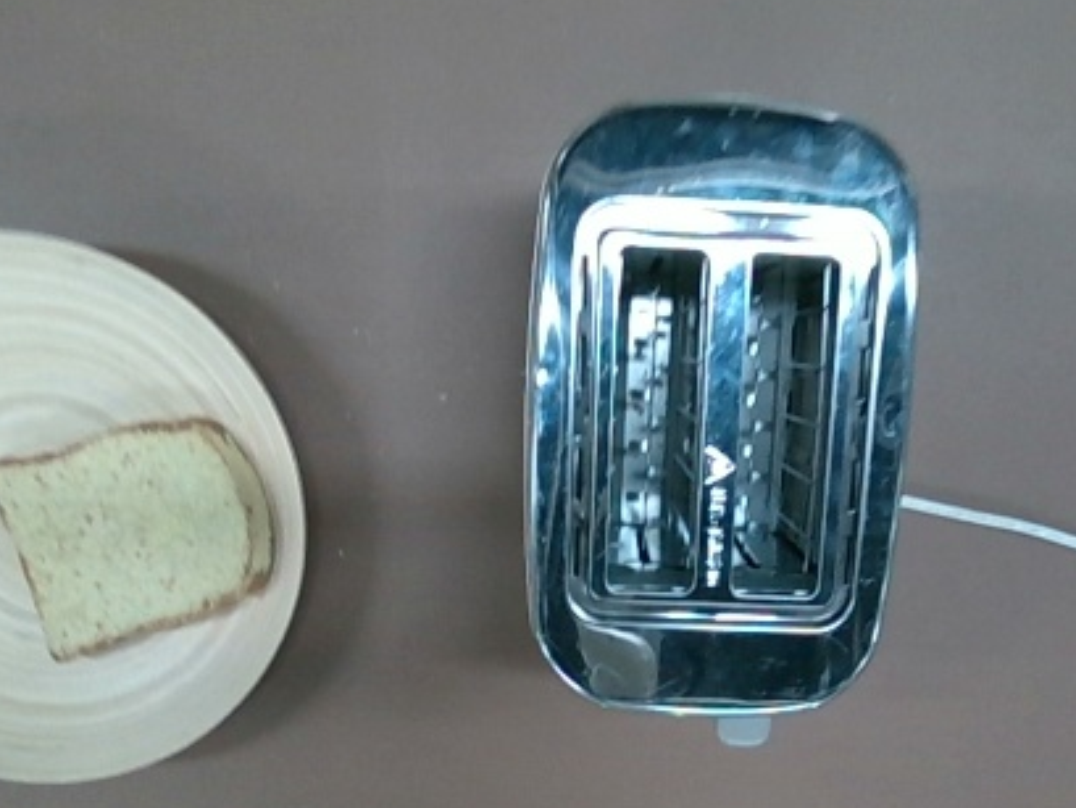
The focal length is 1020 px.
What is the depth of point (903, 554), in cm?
60.4
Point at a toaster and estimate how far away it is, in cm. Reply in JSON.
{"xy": [724, 256], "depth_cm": 39.9}
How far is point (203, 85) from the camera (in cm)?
54.1
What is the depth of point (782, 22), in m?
0.55
